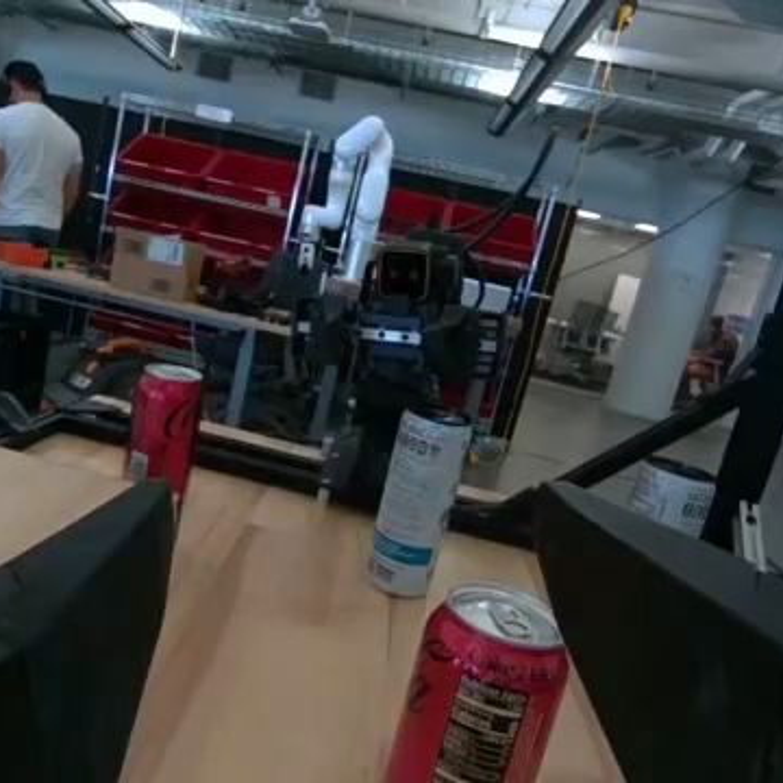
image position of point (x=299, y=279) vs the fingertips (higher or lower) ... Higher
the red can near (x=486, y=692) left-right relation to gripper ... Right
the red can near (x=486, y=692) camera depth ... 29.5 centimeters
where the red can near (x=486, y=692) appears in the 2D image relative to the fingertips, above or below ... Below
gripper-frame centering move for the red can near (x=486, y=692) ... Right: 6.4 centimeters, down: 16.2 centimeters
